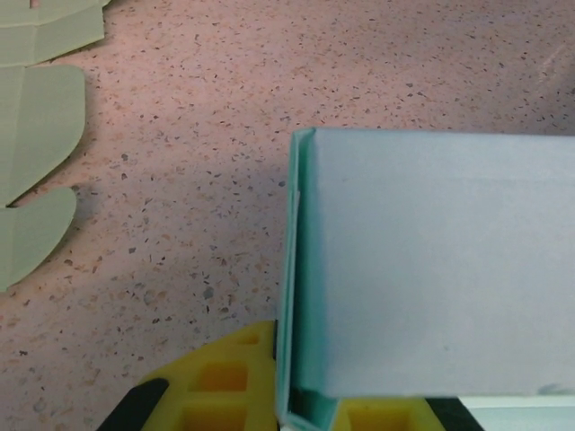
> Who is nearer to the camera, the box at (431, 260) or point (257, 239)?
Closer: the box at (431, 260)
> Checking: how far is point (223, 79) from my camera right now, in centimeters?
Roughly 20.7 cm from the viewpoint.
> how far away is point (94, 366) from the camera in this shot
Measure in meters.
Maybe 0.127 m.
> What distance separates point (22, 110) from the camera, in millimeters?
It's 183 mm away.
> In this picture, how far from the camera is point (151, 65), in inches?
Somewhere near 8.2 in.
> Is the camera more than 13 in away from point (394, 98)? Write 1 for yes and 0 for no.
0
